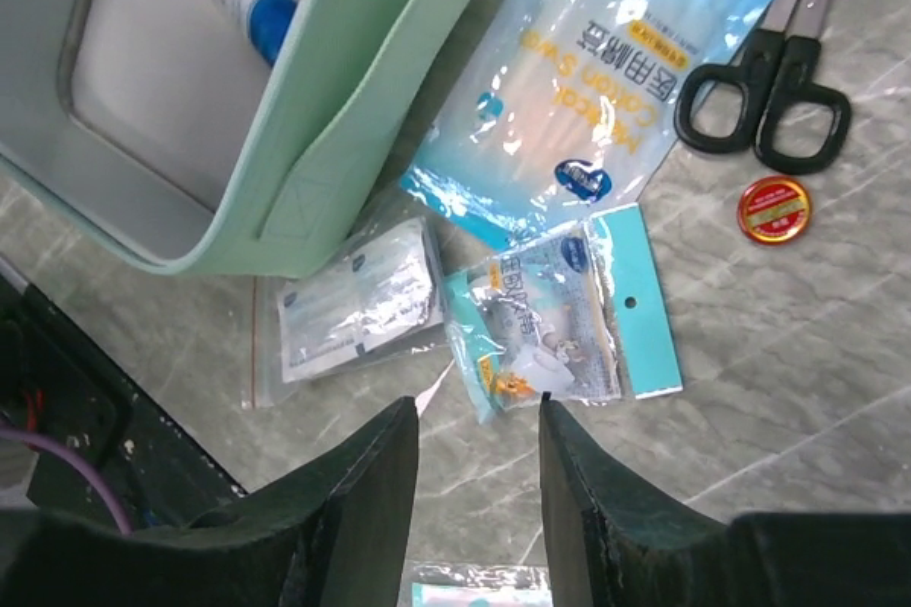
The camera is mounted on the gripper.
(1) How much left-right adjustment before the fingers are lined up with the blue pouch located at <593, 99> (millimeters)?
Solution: 42 to the right
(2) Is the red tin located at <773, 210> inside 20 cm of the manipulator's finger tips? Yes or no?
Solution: yes
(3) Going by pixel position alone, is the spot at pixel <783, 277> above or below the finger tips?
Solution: above
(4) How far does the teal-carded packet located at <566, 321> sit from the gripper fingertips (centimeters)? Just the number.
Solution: 10.9
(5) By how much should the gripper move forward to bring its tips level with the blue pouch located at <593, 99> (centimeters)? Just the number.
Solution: 14.6
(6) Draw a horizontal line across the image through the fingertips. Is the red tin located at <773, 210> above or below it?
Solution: above
